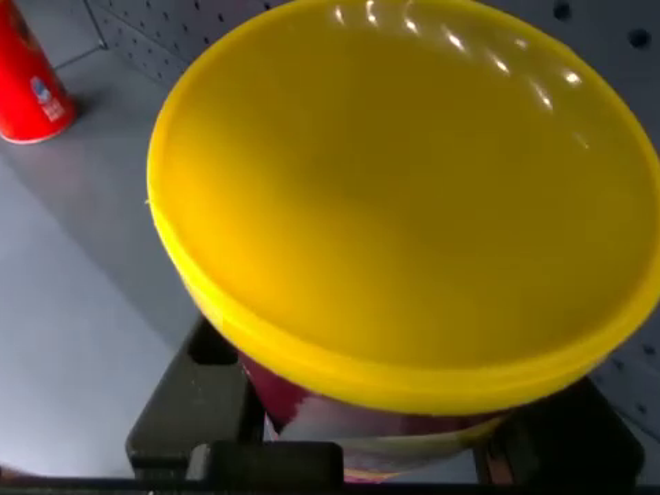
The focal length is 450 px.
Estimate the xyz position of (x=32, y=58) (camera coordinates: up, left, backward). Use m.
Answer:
(0.143, 0.226, -0.334)

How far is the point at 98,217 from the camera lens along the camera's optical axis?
1.101ft

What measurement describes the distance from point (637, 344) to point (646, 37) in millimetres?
141

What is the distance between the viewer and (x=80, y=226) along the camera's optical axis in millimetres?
331

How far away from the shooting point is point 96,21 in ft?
1.543

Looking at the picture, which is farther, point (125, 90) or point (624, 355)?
point (125, 90)

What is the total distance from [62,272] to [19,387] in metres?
0.080

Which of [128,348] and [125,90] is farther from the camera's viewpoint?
[125,90]

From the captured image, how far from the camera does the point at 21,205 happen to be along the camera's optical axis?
0.342 metres

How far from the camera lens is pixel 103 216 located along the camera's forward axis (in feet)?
1.104

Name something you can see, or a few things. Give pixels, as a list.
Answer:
- yellow lid (413, 193)

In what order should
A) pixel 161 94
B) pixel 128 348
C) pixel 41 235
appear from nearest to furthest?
pixel 128 348, pixel 41 235, pixel 161 94

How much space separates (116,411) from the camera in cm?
25.0

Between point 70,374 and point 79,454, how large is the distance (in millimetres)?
48

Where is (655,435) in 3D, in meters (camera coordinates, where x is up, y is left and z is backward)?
(-0.099, -0.172, -0.241)

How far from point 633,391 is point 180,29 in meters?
0.393

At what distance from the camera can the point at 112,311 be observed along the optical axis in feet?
0.951

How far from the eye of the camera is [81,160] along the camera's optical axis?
372 mm
